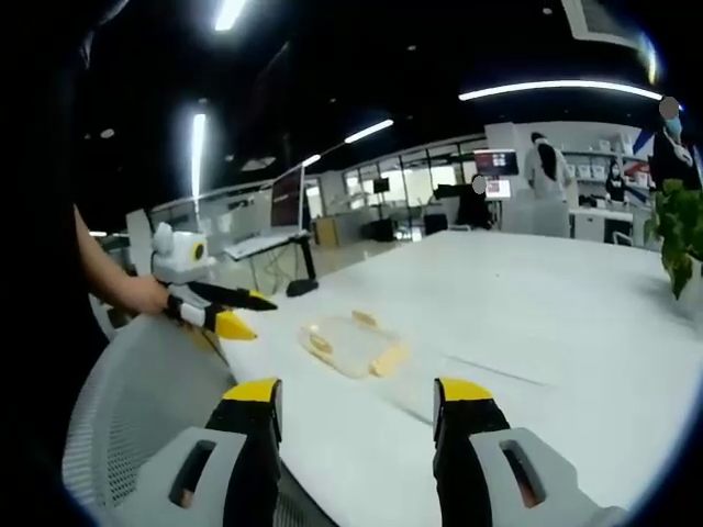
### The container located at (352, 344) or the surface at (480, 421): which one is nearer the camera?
The surface at (480, 421).

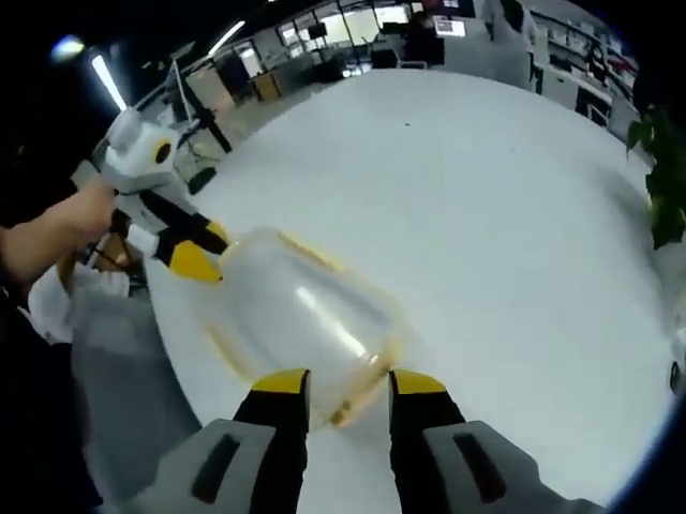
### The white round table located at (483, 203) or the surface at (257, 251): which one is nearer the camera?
The white round table located at (483, 203).

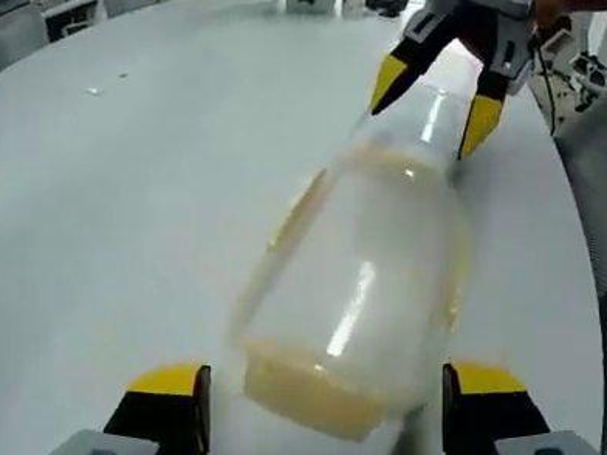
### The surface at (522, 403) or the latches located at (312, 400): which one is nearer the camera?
The surface at (522, 403).

